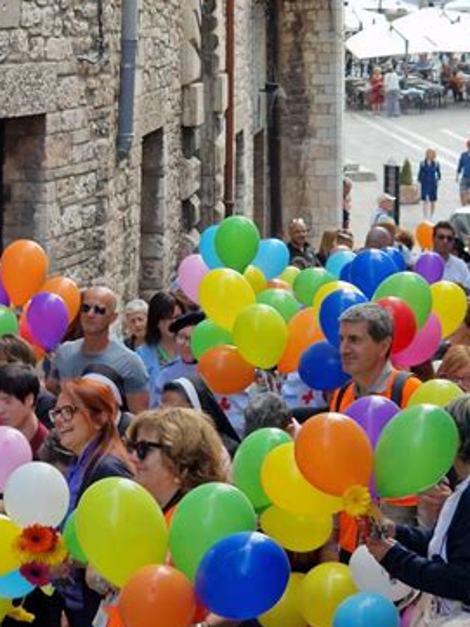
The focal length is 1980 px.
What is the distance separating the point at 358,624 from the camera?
5840 mm

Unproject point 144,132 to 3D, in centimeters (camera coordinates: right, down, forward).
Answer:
(-66, -133, 1450)

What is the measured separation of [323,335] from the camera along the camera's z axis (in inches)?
319

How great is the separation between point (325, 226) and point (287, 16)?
289cm

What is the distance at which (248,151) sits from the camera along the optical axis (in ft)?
72.8

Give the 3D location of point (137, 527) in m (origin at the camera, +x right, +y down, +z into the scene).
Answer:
(-0.26, 0.56, 5.23)

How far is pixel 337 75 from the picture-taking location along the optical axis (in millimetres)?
27018

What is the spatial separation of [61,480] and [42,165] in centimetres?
588

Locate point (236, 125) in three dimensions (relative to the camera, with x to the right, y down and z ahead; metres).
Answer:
(0.02, -1.96, 20.65)

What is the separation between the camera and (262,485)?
6047mm

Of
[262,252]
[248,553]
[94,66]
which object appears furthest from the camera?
[94,66]

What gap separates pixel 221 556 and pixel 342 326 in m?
1.84

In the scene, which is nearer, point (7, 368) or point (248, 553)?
point (248, 553)

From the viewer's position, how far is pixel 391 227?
13.5 metres

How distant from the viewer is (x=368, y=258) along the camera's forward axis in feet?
30.6

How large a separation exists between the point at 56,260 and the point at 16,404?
15.8ft

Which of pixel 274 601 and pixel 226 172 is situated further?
pixel 226 172

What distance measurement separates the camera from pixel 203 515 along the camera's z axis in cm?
522

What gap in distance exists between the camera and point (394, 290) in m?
8.31

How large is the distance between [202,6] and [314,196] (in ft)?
31.0

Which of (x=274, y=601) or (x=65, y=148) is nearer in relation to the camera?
(x=274, y=601)

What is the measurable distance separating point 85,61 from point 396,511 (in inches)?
256

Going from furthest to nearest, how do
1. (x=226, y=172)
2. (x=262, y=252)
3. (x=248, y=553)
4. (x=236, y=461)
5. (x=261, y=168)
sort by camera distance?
(x=261, y=168)
(x=226, y=172)
(x=262, y=252)
(x=236, y=461)
(x=248, y=553)
